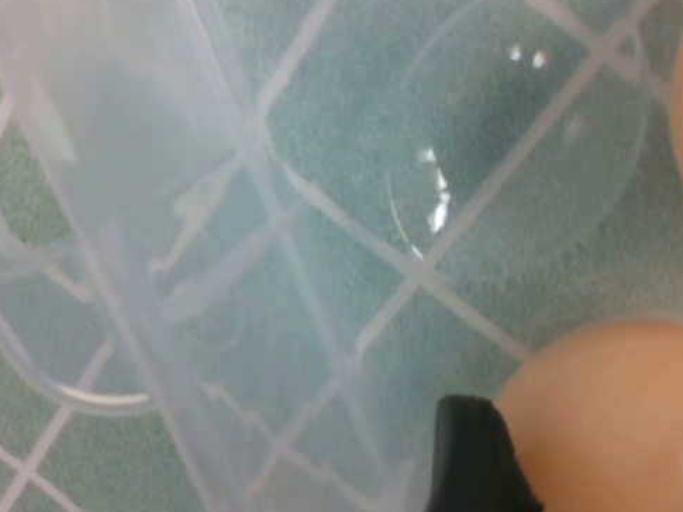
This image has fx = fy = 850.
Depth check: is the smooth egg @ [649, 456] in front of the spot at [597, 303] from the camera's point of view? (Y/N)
Y
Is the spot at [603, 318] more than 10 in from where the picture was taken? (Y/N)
N
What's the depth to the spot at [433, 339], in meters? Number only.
0.15
